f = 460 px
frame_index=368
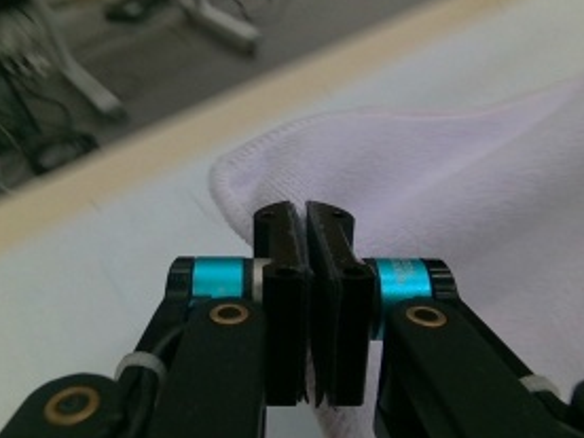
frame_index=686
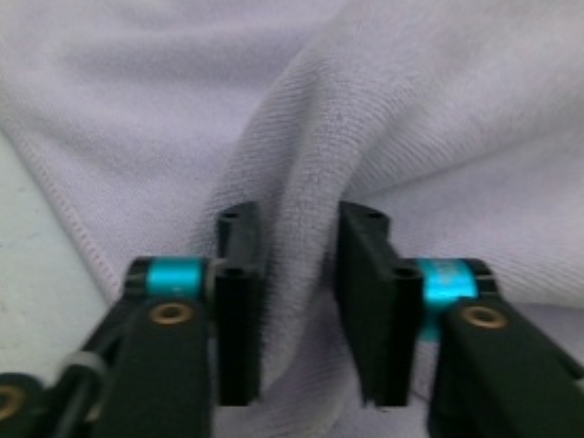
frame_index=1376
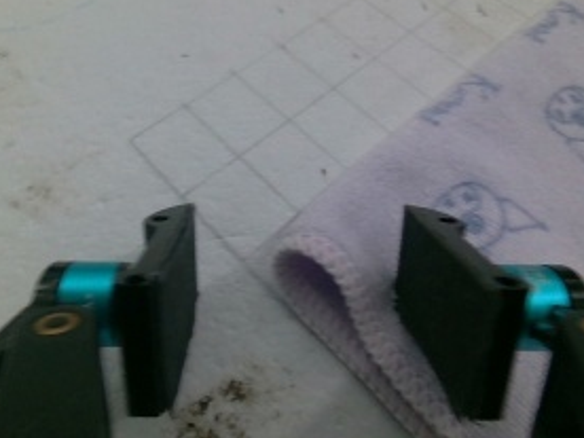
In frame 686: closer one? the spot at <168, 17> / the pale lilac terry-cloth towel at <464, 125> The pale lilac terry-cloth towel at <464, 125>.
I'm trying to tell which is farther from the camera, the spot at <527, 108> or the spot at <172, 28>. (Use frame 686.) The spot at <172, 28>.
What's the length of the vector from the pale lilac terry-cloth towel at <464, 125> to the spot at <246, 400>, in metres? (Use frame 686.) Roughly 0.083 m.
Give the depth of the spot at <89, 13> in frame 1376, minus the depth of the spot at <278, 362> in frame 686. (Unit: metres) 0.053 m.
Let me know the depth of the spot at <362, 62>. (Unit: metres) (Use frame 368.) Roughly 0.435 m.
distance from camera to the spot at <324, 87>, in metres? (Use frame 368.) Roughly 0.410 m.
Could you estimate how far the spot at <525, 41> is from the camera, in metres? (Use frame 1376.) Roughly 0.163 m.
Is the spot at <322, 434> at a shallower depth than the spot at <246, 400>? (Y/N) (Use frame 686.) N.
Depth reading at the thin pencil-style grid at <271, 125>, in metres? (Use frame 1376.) Roughly 0.133 m.
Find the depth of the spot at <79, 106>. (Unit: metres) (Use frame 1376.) Roughly 0.128 m.
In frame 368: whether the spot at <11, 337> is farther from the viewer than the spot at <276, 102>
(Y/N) N.
